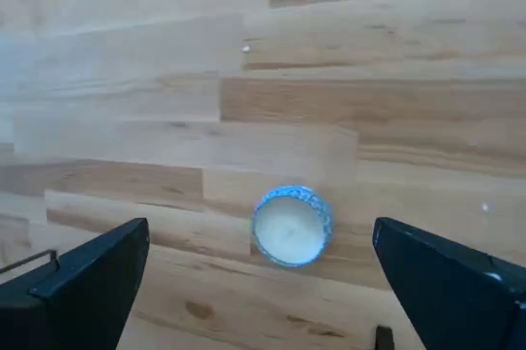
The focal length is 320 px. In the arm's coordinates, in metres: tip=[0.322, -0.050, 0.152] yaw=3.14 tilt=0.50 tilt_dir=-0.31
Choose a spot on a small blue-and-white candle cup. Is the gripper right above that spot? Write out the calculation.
Small blue-and-white candle cup: at (291, 227)
Spot straight below the gripper: (345, 160)
Offset right in the picture ≈ -0.032 m
Offset up in the picture ≈ -0.052 m
Picture right, in the arm's axes = (cos(yaw), sin(yaw)) = (cos(3.14), sin(3.14)) = (-1.000, 0.002)
Picture up, in the arm's axes = (-sin(yaw), cos(yaw)) = (-0.002, -1.000)
Move = offset right * picture right + offset up * picture up = -0.032 * (-1.000, 0.002) + (-0.052) * (-0.002, -1.000) = (0.032, 0.052) m
Goal = tip + move = (0.322, -0.050) + (0.032, 0.052) = (0.354, 0.002) m
Distance to move = sqrt(0.032^2 + 0.052^2) = 0.061 m
Lined up (within 0.02 m)? 0.061 >= 0.02, so no
